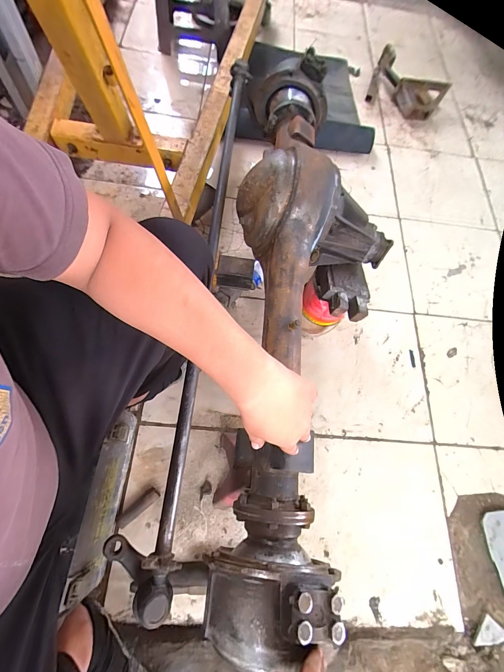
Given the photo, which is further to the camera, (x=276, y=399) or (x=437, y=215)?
(x=437, y=215)

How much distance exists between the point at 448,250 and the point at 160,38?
132.4 centimetres

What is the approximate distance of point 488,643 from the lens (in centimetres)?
64.6

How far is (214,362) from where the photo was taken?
0.313m

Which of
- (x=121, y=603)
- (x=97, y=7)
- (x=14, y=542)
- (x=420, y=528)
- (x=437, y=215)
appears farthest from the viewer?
(x=437, y=215)

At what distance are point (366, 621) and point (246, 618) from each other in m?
0.475

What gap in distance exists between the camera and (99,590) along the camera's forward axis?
2.116 ft

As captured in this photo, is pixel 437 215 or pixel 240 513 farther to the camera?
pixel 437 215

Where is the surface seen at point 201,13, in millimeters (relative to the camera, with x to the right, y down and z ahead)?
(-166, -1069, 1002)

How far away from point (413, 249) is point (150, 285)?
95.2 cm

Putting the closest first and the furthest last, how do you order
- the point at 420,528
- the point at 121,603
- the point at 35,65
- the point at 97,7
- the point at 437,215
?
the point at 97,7 → the point at 121,603 → the point at 420,528 → the point at 35,65 → the point at 437,215

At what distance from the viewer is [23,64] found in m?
0.800

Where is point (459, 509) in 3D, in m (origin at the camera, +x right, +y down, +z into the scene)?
(0.508, 0.424, 0.740)

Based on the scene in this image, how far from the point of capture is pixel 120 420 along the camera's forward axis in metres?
0.612

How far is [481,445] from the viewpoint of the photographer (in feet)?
2.592

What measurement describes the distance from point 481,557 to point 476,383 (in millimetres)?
420

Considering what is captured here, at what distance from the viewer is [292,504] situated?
1.467 ft

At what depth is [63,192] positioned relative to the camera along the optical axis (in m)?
0.223

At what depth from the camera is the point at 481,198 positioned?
101.4cm

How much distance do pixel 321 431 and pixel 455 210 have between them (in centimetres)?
85.8

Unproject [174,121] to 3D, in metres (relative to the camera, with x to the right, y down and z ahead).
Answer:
(-0.282, -0.777, 1.098)

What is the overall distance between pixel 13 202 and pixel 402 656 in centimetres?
99.3

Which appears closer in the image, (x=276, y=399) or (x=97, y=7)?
(x=276, y=399)
